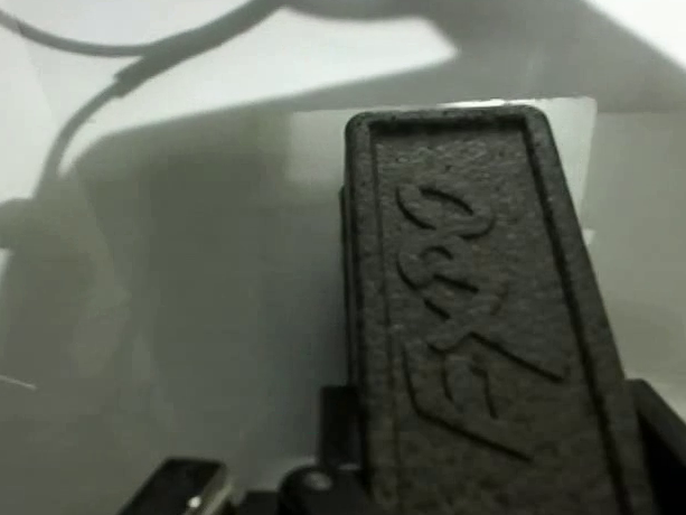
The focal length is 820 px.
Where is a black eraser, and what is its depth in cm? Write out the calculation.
Location: (463, 252)
Edge pixels: (356, 385), (608, 324)
Apparent size = √((608 − 356)² + (385 − 324)²) = 259 px
Real size ≈ 4.9 cm
Depth = focal length × real size ÷ apparent size = 820 × 4.9 ÷ 259 = 15.5 cm
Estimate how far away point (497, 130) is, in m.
0.186
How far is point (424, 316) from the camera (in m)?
0.157
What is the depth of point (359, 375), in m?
0.149
